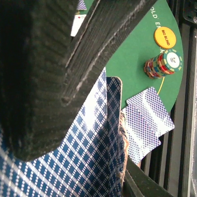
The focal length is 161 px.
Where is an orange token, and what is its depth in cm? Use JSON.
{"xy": [165, 37], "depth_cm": 32.8}
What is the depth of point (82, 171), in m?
0.060
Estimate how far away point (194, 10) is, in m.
0.360
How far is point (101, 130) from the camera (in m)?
0.063
